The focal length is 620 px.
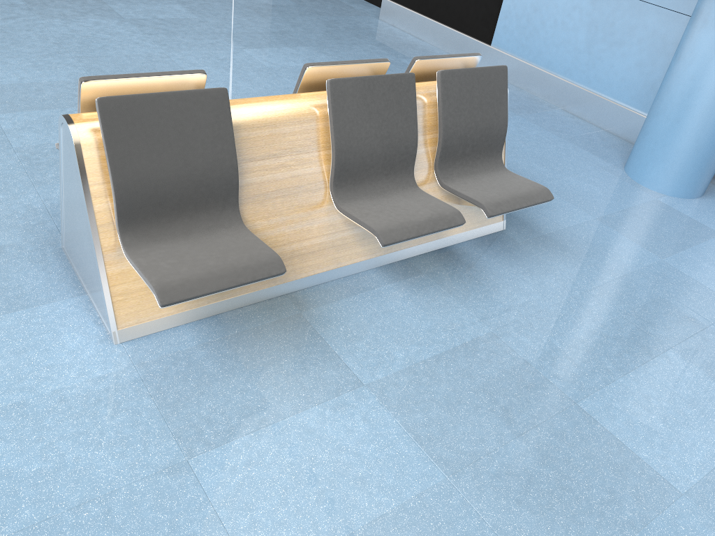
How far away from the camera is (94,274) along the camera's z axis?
244 centimetres

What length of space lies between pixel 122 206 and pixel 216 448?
3.07ft

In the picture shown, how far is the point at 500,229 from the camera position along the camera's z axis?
365 centimetres

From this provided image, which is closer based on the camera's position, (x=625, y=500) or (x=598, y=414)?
(x=625, y=500)

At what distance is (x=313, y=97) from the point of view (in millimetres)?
2752

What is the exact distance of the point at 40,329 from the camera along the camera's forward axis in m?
2.43

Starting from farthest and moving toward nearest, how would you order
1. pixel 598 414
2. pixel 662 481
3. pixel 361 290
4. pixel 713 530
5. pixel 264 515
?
1. pixel 361 290
2. pixel 598 414
3. pixel 662 481
4. pixel 713 530
5. pixel 264 515

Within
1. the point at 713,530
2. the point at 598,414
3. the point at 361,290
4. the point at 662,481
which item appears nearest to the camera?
the point at 713,530

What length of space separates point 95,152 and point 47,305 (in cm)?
74

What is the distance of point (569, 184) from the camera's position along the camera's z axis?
435 cm

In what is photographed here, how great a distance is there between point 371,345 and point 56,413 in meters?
1.23

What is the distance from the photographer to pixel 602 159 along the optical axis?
484cm

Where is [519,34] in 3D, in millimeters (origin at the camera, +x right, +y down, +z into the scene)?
(1547, -2235, 5926)

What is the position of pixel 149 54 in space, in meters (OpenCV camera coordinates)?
(-1.74, -1.78, 5.17)

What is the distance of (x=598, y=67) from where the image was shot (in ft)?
17.6

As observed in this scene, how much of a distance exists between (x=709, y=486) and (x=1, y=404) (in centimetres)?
256

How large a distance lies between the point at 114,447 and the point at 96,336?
0.57m

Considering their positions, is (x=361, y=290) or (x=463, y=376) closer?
(x=463, y=376)

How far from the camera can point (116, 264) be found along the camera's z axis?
236 centimetres

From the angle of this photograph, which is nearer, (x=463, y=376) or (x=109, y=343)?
(x=109, y=343)

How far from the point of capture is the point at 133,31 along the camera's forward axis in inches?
221

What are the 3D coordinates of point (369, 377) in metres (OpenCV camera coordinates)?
(0.05, 0.44, 2.49)

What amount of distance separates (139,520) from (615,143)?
4.71 m
